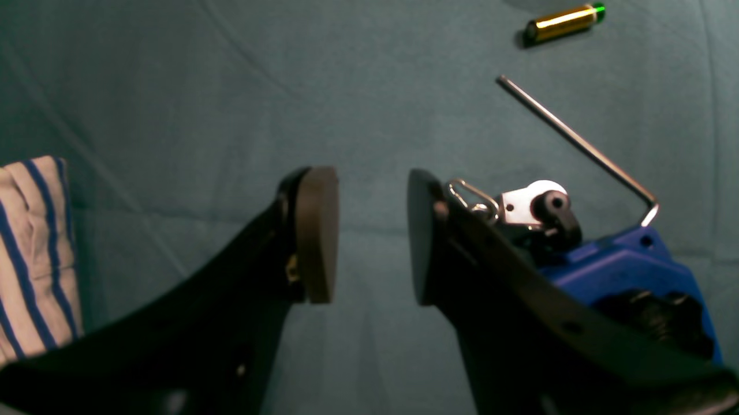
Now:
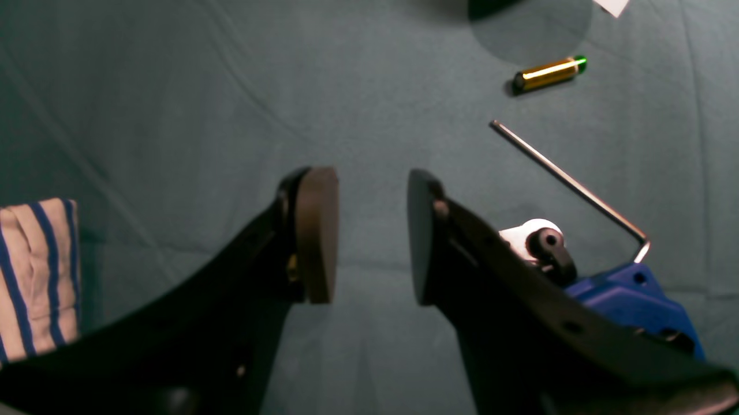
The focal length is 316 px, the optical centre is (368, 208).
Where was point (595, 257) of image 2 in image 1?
[601, 218]
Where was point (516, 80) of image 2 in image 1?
[528, 30]
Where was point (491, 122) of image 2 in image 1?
[498, 78]
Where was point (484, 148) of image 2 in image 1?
[490, 106]
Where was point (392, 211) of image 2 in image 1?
[391, 174]
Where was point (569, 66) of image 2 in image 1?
[587, 14]
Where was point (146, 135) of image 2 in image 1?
[125, 92]
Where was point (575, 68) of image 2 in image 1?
[593, 16]
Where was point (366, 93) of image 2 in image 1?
[363, 45]
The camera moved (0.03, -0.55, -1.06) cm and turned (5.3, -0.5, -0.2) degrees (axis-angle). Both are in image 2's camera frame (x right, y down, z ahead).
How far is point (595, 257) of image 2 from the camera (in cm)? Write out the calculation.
Same point in image 1: (601, 218)
Lens distortion: small
Without the rotation = (601, 218) rotated by (-5.3, 0.5, 0.2) degrees = (607, 248)
Disparity in x = 607 - 595 = 12 px
Pixels from centre = 607 - 368 = 239 px
Depth = (focal length · move right - pixels from centre · move ahead) / disparity = (316 · 0.03 - 239 · (-1.06)) / 12 = (9.48 - (-253.34)) / 12 = 262.82 / 12 = 21.9 cm
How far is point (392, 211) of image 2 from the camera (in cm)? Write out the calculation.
Same point in image 1: (391, 174)
Lens distortion: small
Without the rotation = (391, 174) rotated by (-5.3, 0.5, 0.2) degrees = (394, 203)
Disparity in y = 203 - 211 = -8 px, too small to triangulate
Depth ≈ 22.2 cm
